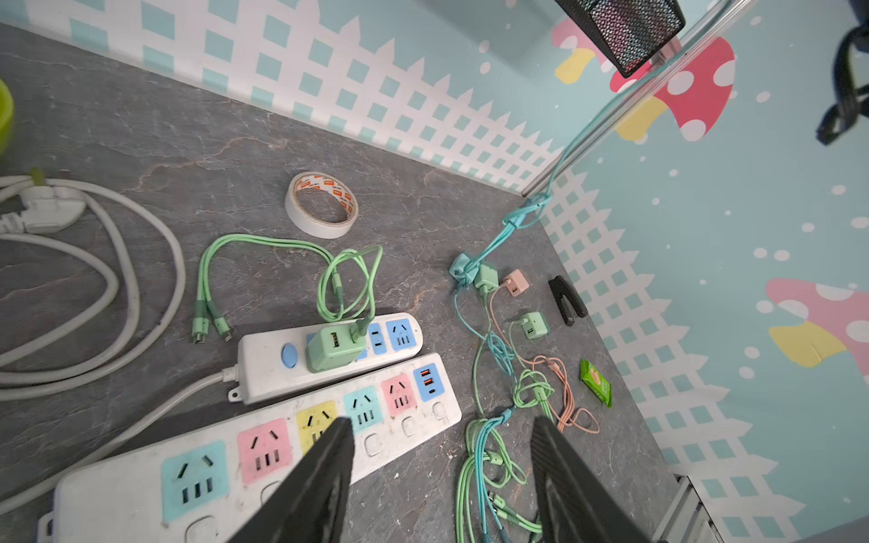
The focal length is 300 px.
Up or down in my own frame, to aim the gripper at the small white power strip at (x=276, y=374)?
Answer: For pointing at the small white power strip at (x=276, y=374), the required vertical shift in the tool frame is down.
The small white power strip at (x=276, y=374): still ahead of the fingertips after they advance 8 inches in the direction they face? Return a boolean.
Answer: false
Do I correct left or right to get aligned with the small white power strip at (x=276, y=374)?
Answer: To center on the small white power strip at (x=276, y=374), the arm must translate left.
